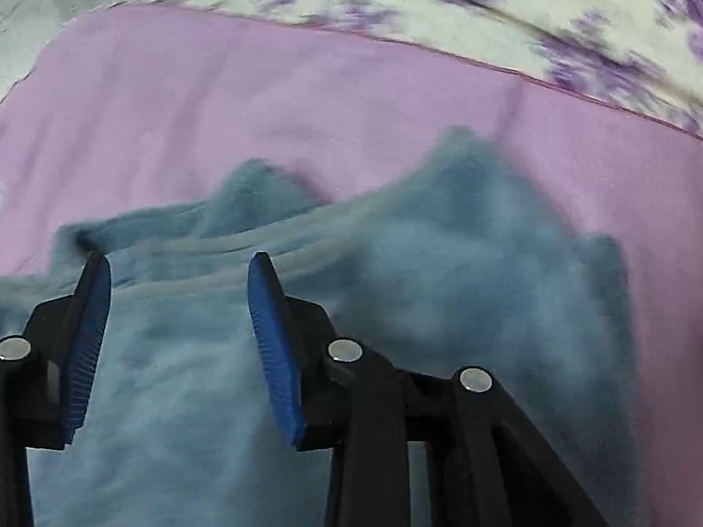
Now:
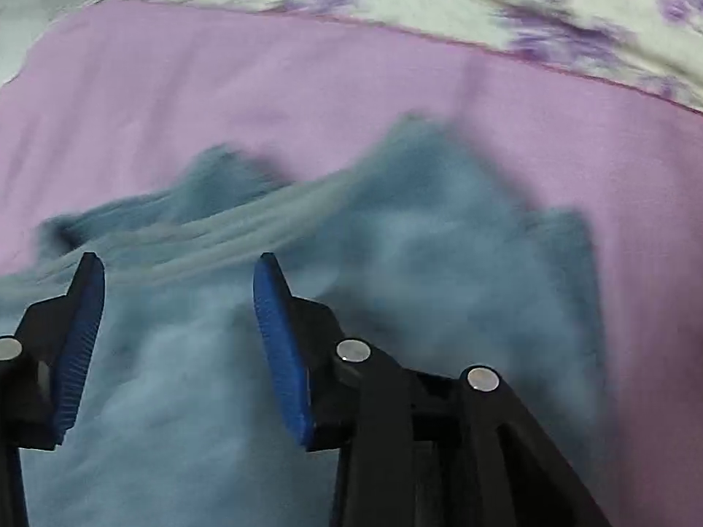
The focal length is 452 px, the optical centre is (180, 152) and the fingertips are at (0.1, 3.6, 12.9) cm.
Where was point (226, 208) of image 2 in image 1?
[265, 223]
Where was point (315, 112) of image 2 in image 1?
[351, 130]
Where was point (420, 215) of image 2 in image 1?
[460, 237]
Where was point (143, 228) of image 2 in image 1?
[173, 240]
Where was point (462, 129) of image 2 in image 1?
[502, 154]
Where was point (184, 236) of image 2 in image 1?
[218, 250]
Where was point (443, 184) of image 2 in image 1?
[483, 207]
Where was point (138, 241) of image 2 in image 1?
[167, 253]
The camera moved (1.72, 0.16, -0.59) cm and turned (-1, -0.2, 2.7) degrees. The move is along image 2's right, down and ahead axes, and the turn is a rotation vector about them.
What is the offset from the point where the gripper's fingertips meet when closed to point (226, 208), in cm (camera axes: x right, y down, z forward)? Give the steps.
Same point in image 1: (265, 223)
Lens distortion: small
With the camera's turn undone = (265, 223) rotated by (1, 0.2, -2.7) degrees = (269, 211)
Disparity in x = 269 - 226 = 43 px
Pixels from centre = 269 - 180 = 89 px
Depth = (focal length * move right - pixels from centre * move ahead) / disparity = (452 * 1.72 - 89 * (-0.59)) / 43 = (777.44 - (-52.51)) / 43 = 829.95 / 43 = 19.3 cm
Right of the camera = (x - centre x) * depth / focal length = (226 - 180) * 19.3 / 452 = 2.0 cm
Down from the camera = (y - centre y) * depth / focal length = (208 - 152) * 19.3 / 452 = 2.4 cm
From the fingertips = (right, down, depth) - fingertips = (2.0, 2.4, 19.3) - (0.1, 3.6, 12.9) = (1.9, -1.2, 6.4) cm
Between the fingers? no
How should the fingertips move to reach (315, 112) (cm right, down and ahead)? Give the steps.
Same point in image 1: (351, 130)
Lens distortion: too large to triangulate
Estimated depth ≈ 21.2 cm
Right of the camera ≈ 6.6 cm
Down from the camera ≈ -1.9 cm
From the fingertips = (right, down, depth) - fingertips = (6.6, -1.9, 21.2) - (0.1, 3.6, 12.9) = (6.5, -5.5, 8.3) cm
Between the fingers? no
